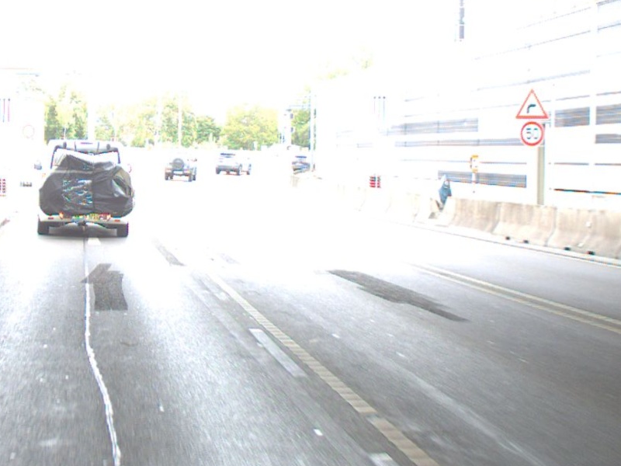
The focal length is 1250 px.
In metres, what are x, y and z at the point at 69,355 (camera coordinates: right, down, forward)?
(-1.92, 0.94, 9.90)

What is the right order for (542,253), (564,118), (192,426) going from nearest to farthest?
(192,426)
(542,253)
(564,118)

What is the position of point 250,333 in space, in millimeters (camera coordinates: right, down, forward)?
(-551, 868, 11414)

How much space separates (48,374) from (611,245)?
17.3m

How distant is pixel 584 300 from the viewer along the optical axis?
15203 mm

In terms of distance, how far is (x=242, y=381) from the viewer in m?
8.97

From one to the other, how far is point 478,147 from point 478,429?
29741 mm

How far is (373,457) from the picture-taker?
22.1 ft

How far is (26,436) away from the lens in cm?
686

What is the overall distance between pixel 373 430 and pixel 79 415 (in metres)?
1.78

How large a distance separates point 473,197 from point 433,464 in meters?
26.6

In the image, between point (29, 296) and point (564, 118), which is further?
point (564, 118)

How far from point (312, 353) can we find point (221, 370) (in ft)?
3.93

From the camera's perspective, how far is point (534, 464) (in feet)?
22.2

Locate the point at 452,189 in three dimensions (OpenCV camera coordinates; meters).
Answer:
(4.18, -1.24, 38.05)

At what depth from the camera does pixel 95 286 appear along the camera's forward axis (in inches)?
594

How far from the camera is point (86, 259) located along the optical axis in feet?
63.0

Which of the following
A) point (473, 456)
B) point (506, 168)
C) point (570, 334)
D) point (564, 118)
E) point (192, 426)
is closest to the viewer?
point (473, 456)

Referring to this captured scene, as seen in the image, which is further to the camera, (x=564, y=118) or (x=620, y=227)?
(x=564, y=118)

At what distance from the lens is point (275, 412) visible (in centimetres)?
797

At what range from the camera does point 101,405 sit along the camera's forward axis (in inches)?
315

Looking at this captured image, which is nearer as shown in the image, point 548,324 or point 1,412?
point 1,412

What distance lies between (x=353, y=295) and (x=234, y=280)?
200cm
